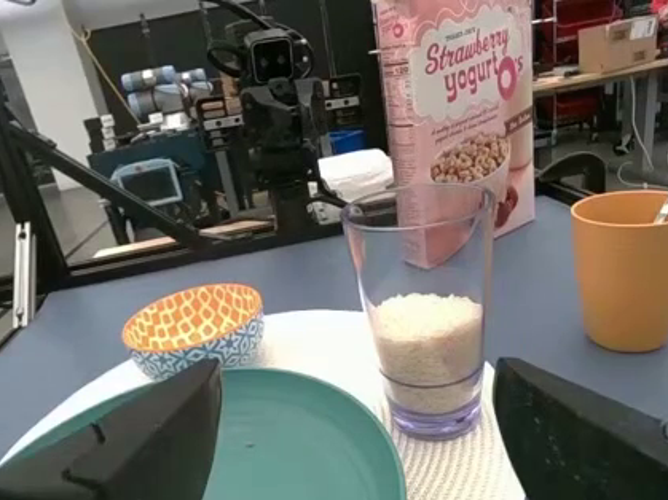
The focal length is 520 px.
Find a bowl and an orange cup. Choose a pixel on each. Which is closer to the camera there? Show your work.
Bowl: at (198, 325), depth ≈ 44.3 cm
Orange cup: at (633, 253), depth ≈ 33.3 cm
Compare the depths: 33.3 < 44.3
Answer: orange cup
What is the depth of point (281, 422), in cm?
34.7
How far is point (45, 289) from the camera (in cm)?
72.1
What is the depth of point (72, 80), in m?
4.86
